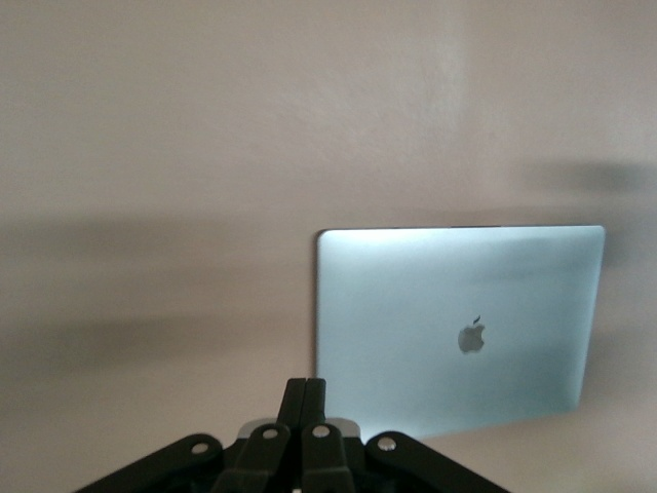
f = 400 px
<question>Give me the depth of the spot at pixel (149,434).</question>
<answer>33.5 cm</answer>
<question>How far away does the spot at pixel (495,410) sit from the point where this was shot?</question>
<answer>42.5 cm</answer>
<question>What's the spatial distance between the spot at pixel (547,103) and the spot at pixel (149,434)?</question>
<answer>46.8 cm</answer>
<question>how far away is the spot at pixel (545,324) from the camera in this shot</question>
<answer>42.0 cm</answer>
